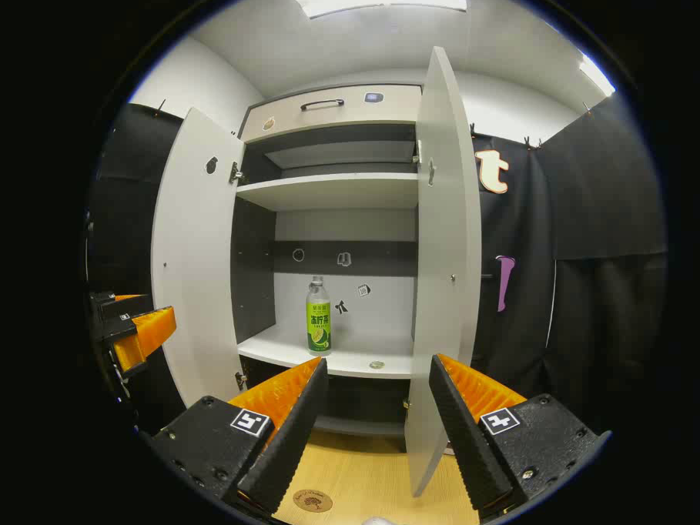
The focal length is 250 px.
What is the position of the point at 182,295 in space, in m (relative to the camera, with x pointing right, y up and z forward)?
(-0.361, -0.077, 0.431)

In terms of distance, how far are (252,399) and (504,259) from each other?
1086 mm

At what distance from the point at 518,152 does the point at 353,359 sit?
4.323 feet

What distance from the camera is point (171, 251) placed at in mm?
400

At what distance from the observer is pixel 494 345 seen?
0.89m

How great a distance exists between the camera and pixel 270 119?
21.99 inches

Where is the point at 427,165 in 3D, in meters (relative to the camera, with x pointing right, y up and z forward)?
(0.125, 0.185, 0.363)

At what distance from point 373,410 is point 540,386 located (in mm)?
942

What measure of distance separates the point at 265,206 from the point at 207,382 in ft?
1.98

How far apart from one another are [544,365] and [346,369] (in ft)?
3.48

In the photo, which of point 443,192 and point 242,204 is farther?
point 242,204

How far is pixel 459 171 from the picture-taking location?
0.674ft

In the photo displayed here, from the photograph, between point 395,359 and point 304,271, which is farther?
point 304,271

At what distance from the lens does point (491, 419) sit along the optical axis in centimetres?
6.1

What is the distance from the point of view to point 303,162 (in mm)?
769

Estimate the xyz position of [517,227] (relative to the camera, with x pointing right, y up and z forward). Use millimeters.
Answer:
(755, 187, 911)

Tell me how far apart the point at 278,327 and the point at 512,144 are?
4.777 feet

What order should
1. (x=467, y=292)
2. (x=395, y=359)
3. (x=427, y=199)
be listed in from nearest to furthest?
(x=467, y=292)
(x=427, y=199)
(x=395, y=359)

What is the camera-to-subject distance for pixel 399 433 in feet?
1.59

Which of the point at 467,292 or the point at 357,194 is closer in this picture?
the point at 467,292

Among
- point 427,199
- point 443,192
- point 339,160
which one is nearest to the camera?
point 443,192

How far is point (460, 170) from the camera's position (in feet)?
0.66

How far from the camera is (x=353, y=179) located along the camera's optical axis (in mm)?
475
